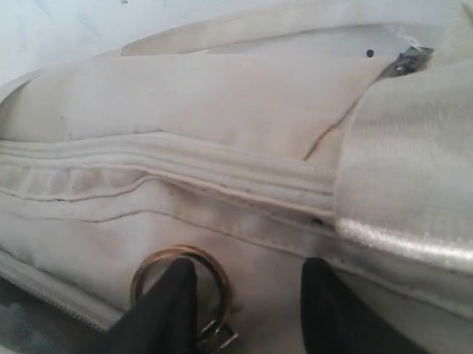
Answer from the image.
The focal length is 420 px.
- In gripper-forward terms, how far away is the bag at x=252, y=139 from the tips?
- Roughly 2.5 cm.
- Tell me if the tool tip is pointed at the bag at x=252, y=139 with no more than 2.3 cm of miss. Yes or no?
- No.
